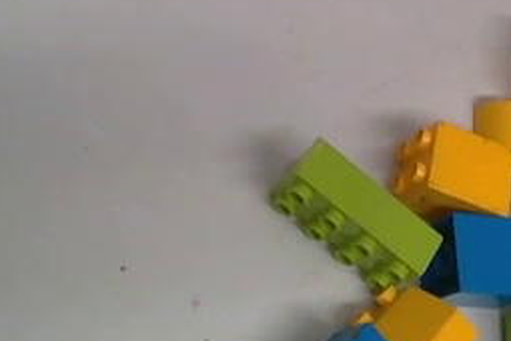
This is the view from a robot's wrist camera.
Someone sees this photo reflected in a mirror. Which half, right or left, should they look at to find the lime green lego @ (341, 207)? Left.
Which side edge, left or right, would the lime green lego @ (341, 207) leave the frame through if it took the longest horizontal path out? Left.
